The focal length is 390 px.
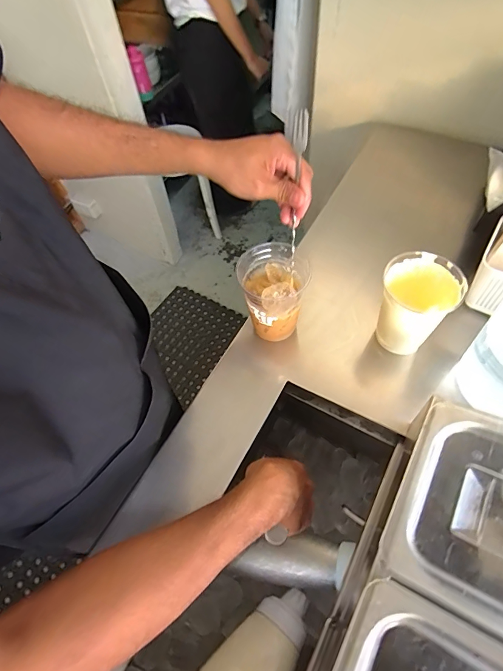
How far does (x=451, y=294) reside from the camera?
45.7 cm

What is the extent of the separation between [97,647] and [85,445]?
143 millimetres

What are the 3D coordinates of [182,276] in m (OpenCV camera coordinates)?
(-0.301, -0.259, 1.693)

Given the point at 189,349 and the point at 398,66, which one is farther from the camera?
the point at 189,349

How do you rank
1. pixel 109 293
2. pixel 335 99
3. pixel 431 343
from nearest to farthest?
pixel 109 293 < pixel 431 343 < pixel 335 99

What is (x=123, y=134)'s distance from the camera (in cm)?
39.8

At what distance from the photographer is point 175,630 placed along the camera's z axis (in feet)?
1.737

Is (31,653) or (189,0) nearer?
(31,653)

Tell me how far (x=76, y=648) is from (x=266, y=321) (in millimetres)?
370

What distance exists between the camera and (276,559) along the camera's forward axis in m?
0.509

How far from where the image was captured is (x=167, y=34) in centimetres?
158.8

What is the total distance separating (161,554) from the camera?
32.3 centimetres

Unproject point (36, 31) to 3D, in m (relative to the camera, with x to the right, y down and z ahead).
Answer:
(-0.559, -0.790, 1.009)

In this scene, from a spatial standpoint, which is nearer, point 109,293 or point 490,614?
point 490,614

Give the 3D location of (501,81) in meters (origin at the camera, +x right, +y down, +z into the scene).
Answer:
(0.462, -0.468, 0.716)

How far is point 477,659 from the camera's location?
28.6cm

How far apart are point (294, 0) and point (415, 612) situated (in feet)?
3.224

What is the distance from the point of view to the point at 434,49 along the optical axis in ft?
2.430

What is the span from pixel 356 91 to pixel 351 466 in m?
0.813

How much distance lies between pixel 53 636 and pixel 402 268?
1.596 ft

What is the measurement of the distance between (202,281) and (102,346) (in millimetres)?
1349

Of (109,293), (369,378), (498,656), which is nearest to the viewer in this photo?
(498,656)

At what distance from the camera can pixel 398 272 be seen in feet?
1.587
